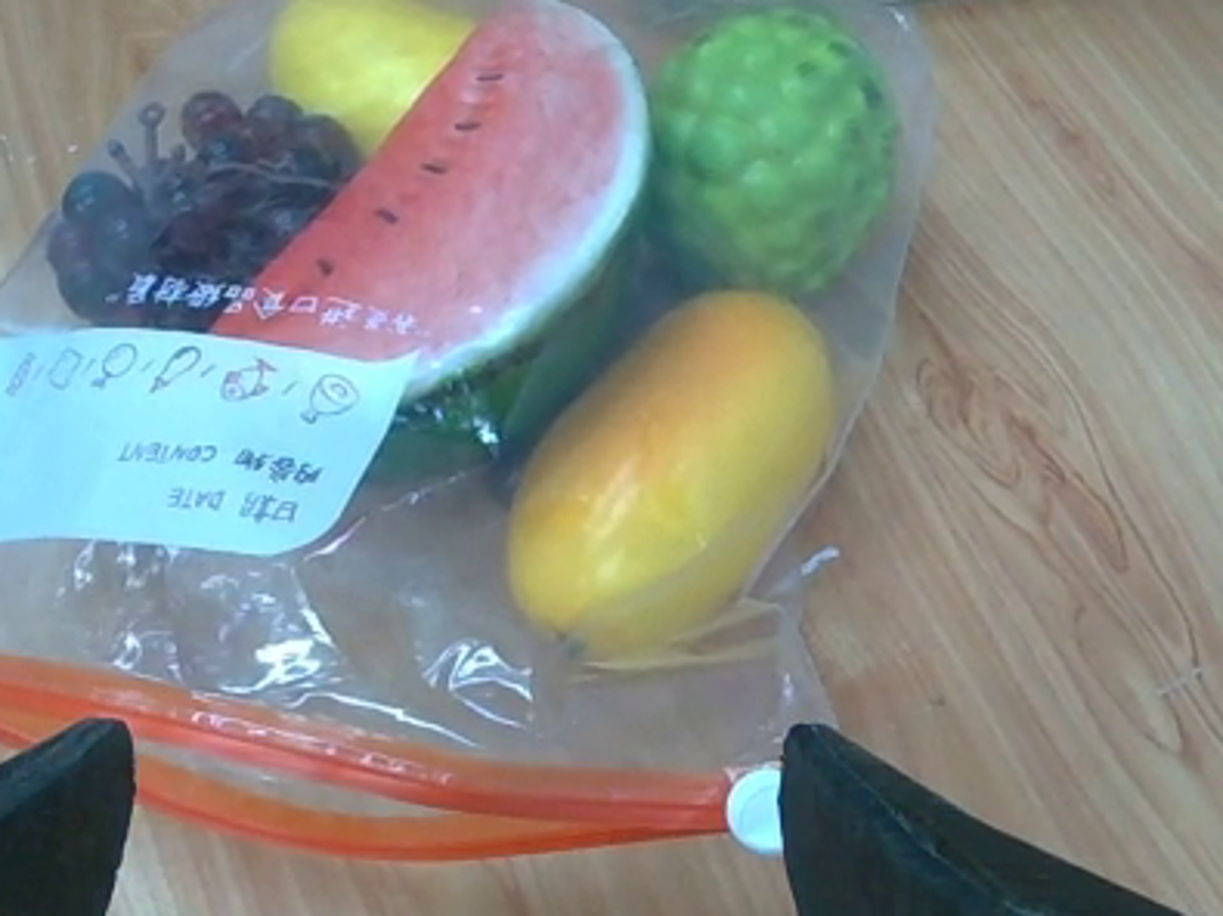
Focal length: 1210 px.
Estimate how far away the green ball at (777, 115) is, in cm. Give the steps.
Actual size ≈ 7.4 cm
Opposite edges: (777, 10), (777, 292)
Apparent size = 292 - 10 = 282 px
Distance from the camera = focal length * actual size / apparent size = 1210 * 7.4 / 282 = 31.8 cm
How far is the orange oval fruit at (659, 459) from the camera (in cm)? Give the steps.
Actual size ≈ 6.0 cm
Opposite edges: (589, 389), (762, 562)
Apparent size = sqrt((762 - 589)^2 + (562 - 389)^2) = 245 px
Distance from the camera = focal length * actual size / apparent size = 1210 * 6.0 / 245 = 29.6 cm
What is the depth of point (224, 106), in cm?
33.0
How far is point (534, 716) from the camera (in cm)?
23.6
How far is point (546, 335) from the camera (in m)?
0.27
